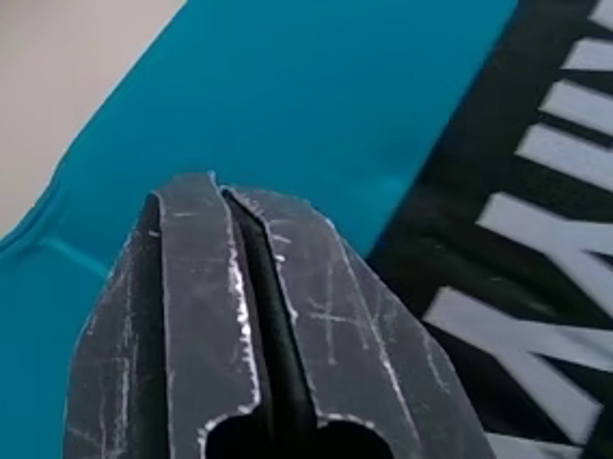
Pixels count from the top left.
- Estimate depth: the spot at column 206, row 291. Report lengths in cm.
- 7.0 cm
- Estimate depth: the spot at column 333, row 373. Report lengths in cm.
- 6.7 cm
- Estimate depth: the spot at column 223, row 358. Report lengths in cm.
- 6.5 cm
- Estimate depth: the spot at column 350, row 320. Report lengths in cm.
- 7.2 cm
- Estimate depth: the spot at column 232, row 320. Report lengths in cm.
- 6.8 cm
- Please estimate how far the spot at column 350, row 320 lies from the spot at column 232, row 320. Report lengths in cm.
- 1.0 cm
